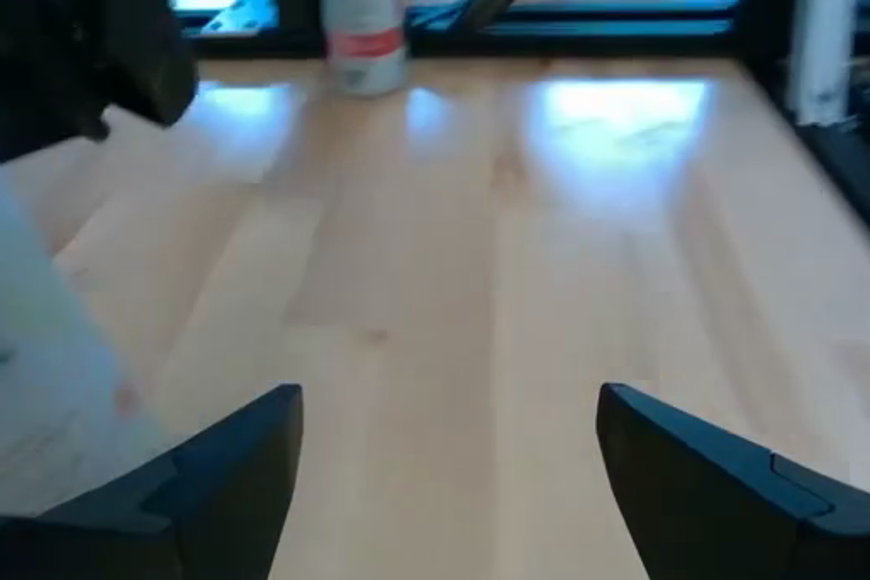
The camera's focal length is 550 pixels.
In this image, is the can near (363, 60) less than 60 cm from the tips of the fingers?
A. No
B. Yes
B.
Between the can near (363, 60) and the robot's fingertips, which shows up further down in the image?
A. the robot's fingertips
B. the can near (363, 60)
A.
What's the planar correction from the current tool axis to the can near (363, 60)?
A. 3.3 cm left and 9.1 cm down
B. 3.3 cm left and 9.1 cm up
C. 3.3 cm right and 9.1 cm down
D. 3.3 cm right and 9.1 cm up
B.
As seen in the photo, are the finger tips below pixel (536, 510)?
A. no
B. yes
A.
